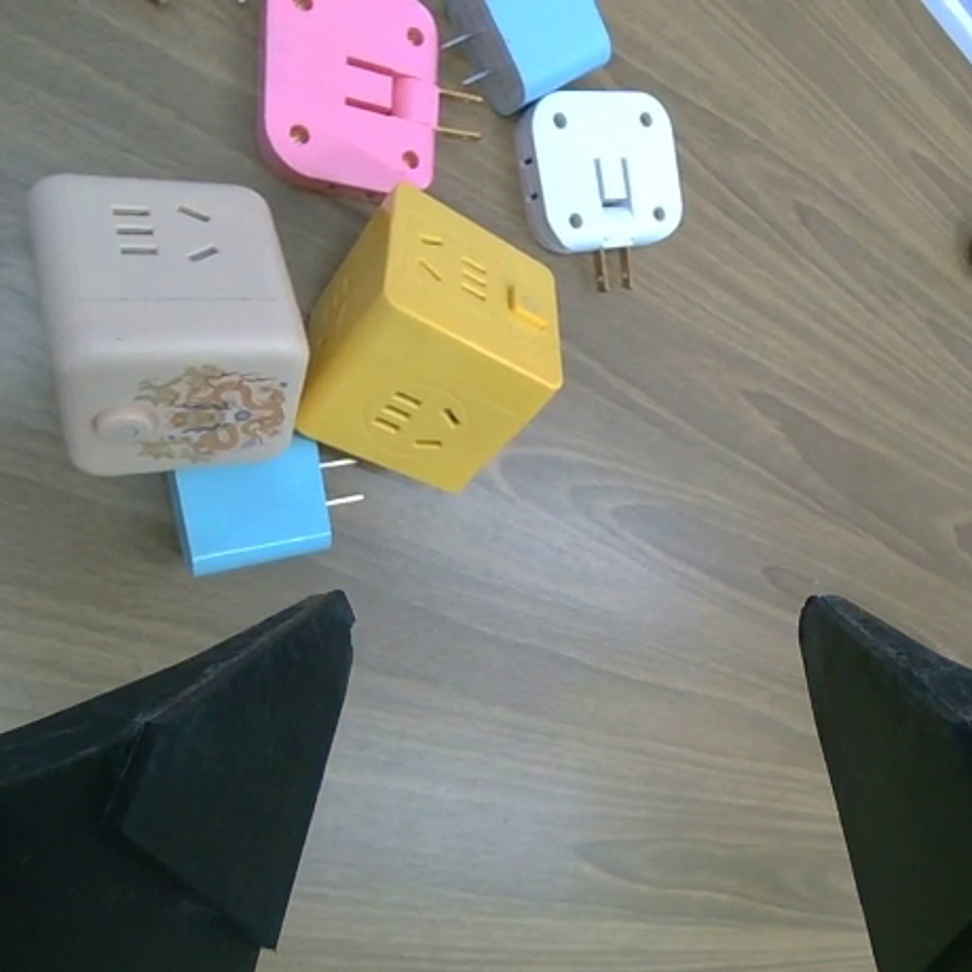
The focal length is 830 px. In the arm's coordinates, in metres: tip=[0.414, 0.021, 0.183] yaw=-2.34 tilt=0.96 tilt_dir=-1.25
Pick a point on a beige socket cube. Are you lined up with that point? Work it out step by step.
Beige socket cube: pixel (172, 318)
Going straight down, the gripper lands at: (328, 537)
Offset right in the image ≈ -0.053 m
Offset up in the image ≈ 0.061 m
Image right, in the arm's axes = (cos(yaw), sin(yaw)) = (cos(-2.34), sin(-2.34)) = (-0.696, -0.718)
Image up, in the arm's axes = (-sin(yaw), cos(yaw)) = (0.718, -0.696)
Move = offset right × image right + offset up × image up = -0.053 × (-0.696, -0.718) + 0.061 × (0.718, -0.696) = (0.081, -0.004) m
Goal = tip + move = (0.414, 0.021) + (0.081, -0.004) = (0.495, 0.017) m
Distance to move = √(0.081² + (-0.004)²) = 0.081 m
Lined up (within 0.02 m)? 0.081 ≥ 0.02, so no
